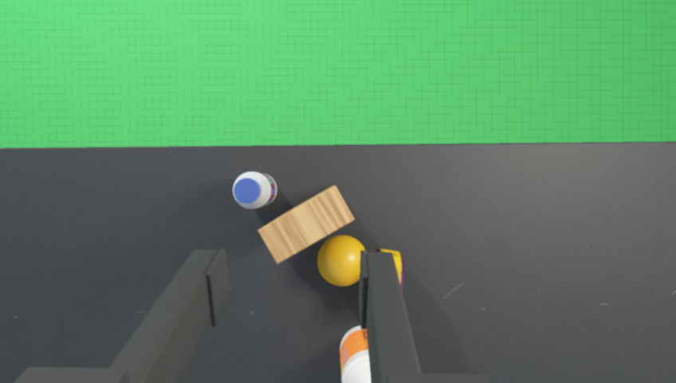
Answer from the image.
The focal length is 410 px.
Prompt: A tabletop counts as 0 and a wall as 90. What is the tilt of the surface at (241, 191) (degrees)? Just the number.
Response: 0

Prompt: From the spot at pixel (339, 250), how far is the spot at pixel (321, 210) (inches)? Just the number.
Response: 7.1

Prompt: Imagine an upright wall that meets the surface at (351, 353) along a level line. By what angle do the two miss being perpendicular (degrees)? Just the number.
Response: 90

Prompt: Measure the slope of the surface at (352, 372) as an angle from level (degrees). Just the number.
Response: 54

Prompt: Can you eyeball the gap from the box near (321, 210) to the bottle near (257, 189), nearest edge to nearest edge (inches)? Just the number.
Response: 1.0

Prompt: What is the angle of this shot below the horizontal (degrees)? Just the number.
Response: 89

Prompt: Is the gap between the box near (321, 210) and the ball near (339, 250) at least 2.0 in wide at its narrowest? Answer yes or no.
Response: No.

